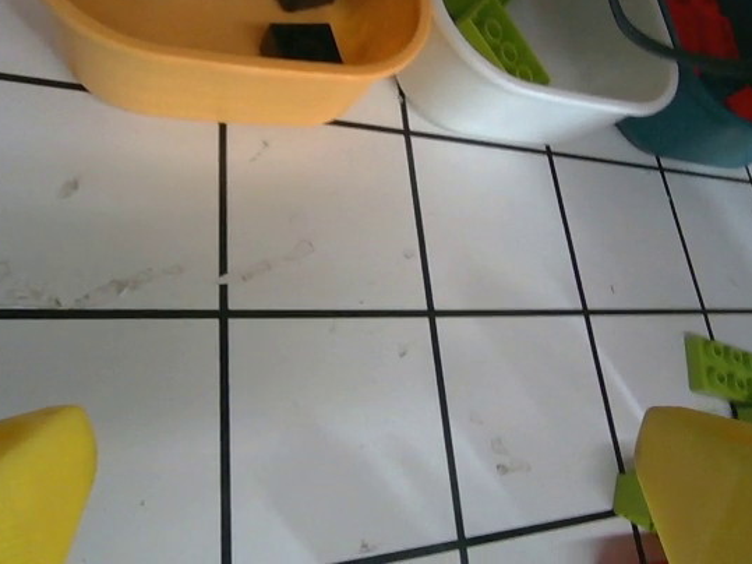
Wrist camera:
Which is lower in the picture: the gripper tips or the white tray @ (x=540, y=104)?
The gripper tips
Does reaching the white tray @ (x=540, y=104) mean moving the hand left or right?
Right
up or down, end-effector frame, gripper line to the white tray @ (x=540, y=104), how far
9 millimeters up
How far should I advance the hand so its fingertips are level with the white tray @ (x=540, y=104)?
~199 millimeters
